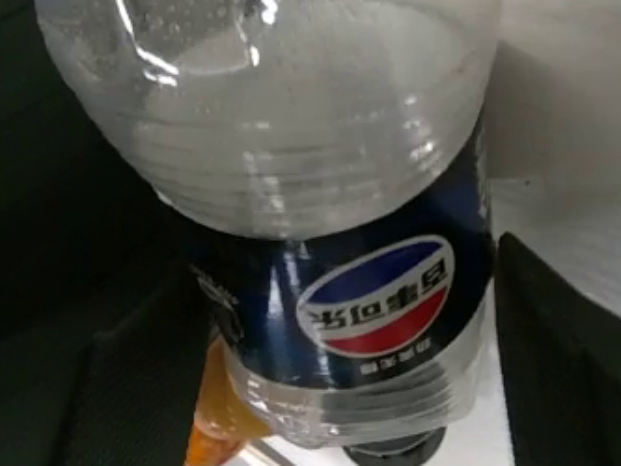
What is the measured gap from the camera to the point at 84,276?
14.2 centimetres

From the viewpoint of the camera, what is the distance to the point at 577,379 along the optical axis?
79 mm

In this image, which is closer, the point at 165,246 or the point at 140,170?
the point at 140,170

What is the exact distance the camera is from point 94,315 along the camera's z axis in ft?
0.341

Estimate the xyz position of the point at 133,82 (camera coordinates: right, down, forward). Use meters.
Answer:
(-0.022, -0.019, 0.095)

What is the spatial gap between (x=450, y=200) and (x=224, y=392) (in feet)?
0.588

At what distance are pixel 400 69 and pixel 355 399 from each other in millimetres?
62

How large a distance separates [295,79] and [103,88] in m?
0.027

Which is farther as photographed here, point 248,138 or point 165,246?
point 165,246

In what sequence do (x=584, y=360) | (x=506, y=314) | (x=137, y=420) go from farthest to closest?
(x=506, y=314)
(x=137, y=420)
(x=584, y=360)

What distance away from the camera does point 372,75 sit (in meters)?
0.092

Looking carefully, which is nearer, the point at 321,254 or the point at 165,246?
the point at 321,254

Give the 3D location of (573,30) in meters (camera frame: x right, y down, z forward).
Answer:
(0.041, -0.031, 0.107)

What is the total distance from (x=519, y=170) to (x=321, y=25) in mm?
63

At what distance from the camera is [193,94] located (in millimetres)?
92

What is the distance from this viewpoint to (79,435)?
0.281 feet

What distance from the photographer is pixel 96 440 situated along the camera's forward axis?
9.0 cm

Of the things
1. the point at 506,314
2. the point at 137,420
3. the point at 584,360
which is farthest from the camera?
the point at 506,314

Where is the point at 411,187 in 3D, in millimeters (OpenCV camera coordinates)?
(14, -6, 102)

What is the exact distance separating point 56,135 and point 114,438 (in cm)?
6.0

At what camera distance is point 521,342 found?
11.0cm

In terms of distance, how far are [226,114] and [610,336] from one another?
0.183ft

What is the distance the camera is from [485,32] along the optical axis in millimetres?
102
